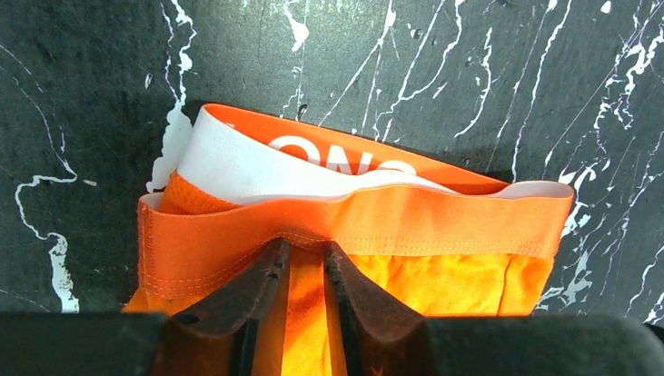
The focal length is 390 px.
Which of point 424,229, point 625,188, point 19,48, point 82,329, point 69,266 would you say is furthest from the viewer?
point 625,188

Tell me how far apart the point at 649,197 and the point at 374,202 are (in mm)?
176

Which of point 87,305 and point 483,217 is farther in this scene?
point 483,217

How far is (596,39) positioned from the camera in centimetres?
16.3

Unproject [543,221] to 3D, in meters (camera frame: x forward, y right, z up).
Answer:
(0.163, 0.086, -0.014)

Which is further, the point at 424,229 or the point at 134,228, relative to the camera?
the point at 424,229

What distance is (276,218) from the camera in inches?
5.04

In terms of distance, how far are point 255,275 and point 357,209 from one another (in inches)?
1.91

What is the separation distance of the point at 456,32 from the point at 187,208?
0.357ft

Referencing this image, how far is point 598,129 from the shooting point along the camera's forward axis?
18.5 cm

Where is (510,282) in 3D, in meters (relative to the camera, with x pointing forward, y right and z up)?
(0.177, 0.079, -0.042)

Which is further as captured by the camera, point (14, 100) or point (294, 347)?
point (294, 347)

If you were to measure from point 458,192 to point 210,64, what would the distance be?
10.7 centimetres

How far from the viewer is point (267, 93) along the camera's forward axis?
12.5 cm

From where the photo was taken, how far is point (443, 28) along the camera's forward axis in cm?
13.8

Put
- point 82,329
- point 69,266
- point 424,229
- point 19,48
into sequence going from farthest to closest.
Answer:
point 424,229 > point 69,266 > point 19,48 > point 82,329

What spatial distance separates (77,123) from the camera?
11.0 centimetres

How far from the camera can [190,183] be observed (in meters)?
0.121

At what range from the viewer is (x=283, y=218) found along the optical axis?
129 mm

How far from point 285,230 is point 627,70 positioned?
162 millimetres

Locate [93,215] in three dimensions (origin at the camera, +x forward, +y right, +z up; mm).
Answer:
(121, -77, -9)

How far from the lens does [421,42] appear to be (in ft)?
0.450
